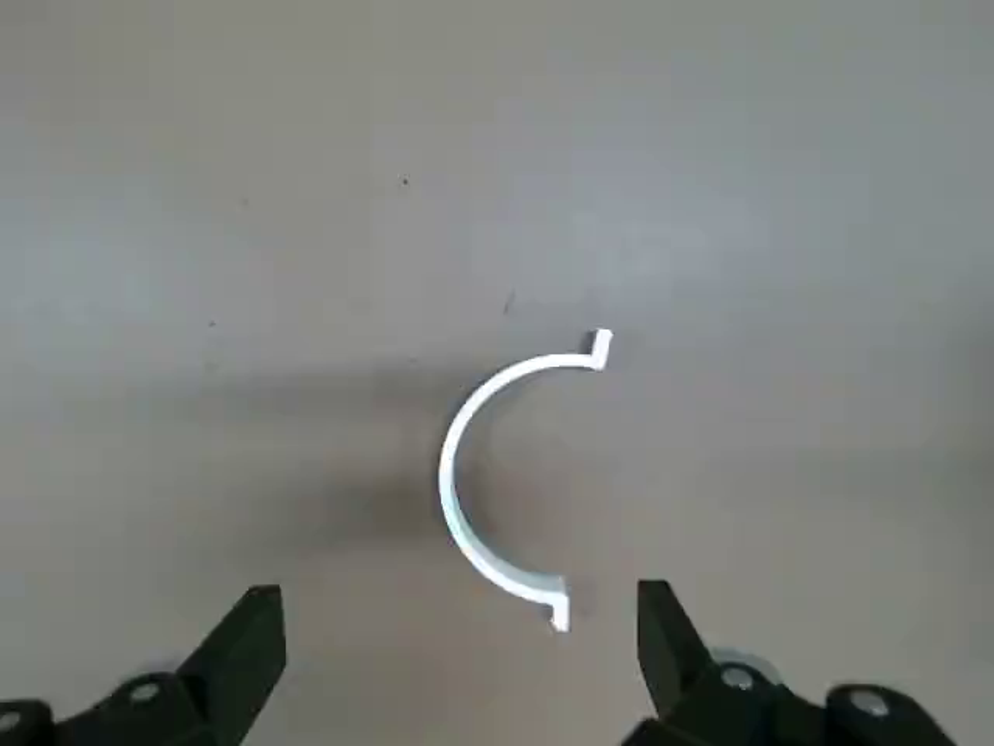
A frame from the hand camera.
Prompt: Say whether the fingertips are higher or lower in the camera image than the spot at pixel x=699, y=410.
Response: lower

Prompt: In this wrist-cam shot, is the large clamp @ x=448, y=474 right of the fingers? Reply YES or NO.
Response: NO

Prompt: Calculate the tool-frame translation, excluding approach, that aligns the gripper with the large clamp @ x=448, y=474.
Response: left 2.4 cm and down 3.4 cm

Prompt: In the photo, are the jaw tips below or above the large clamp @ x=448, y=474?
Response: below

